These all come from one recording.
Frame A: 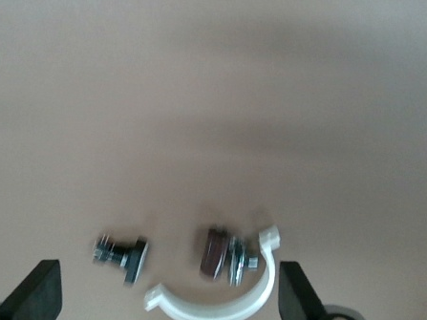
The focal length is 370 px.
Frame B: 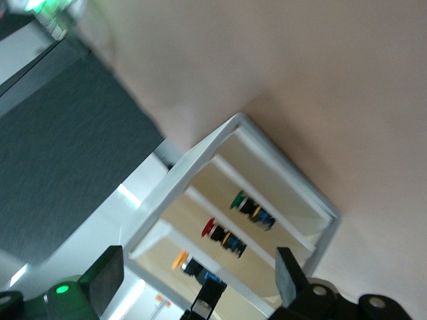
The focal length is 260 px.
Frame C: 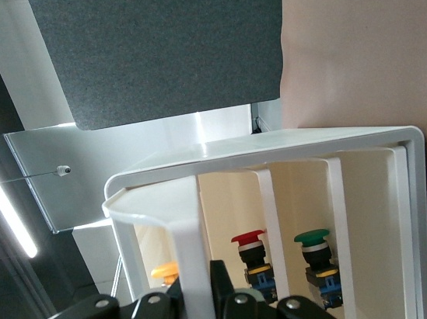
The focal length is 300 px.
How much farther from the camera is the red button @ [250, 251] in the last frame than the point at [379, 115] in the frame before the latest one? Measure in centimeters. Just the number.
6.1
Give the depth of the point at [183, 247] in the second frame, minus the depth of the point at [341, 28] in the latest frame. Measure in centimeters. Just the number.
-10.5
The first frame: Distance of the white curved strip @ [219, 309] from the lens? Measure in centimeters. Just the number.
52.8
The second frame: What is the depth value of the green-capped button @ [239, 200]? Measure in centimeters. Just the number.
44.4
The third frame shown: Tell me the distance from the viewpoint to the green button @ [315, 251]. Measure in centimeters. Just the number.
30.8
